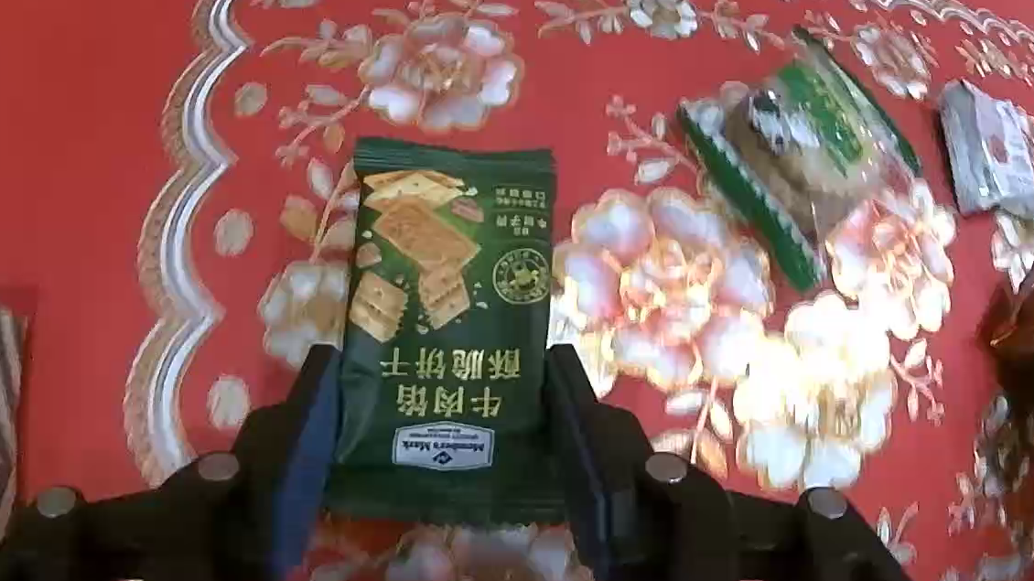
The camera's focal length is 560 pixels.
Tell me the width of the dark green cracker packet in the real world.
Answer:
4.4 centimeters
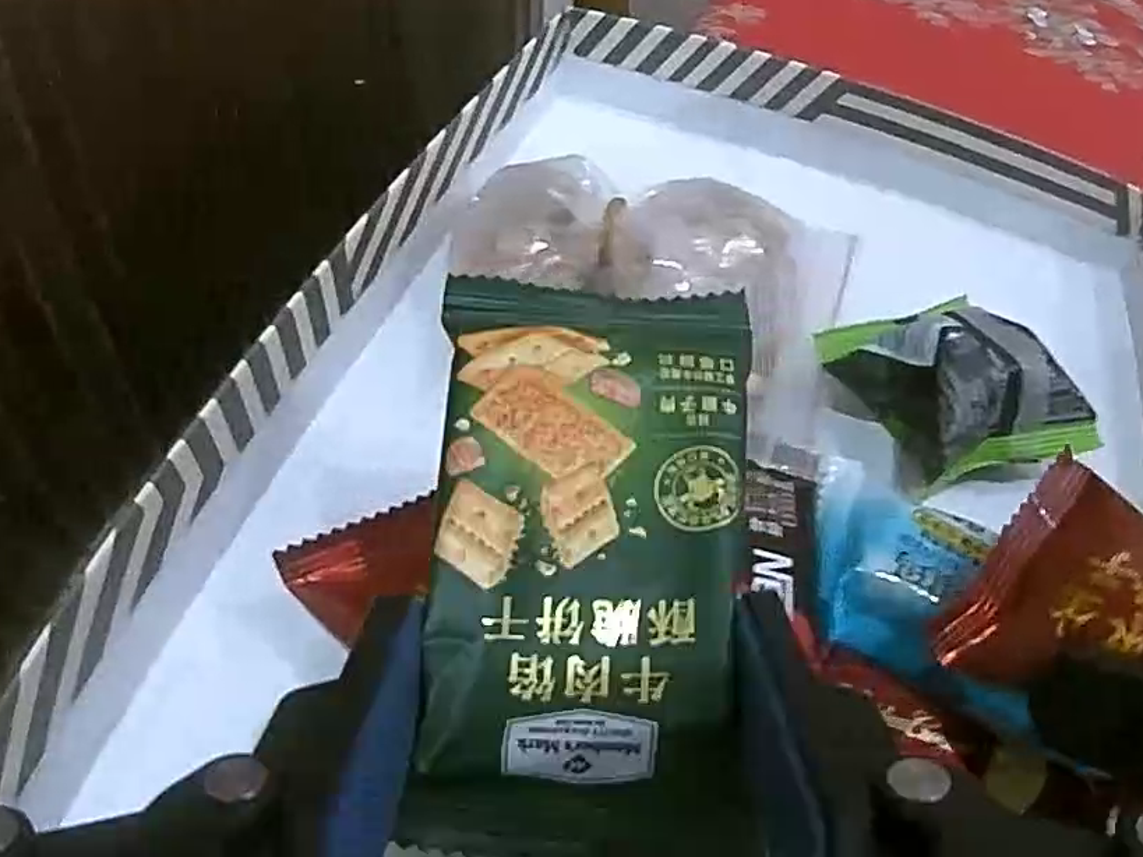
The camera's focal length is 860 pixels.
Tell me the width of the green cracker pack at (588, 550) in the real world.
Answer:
4.4 centimeters
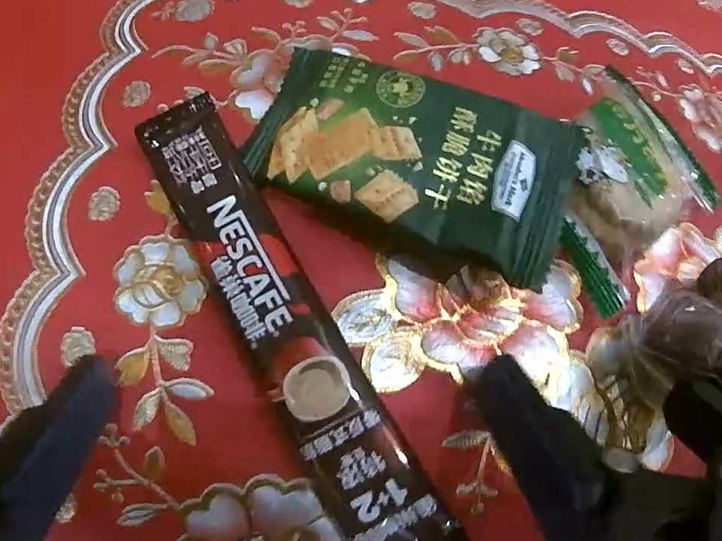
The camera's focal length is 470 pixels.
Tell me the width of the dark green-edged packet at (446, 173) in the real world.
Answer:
4.9 centimeters
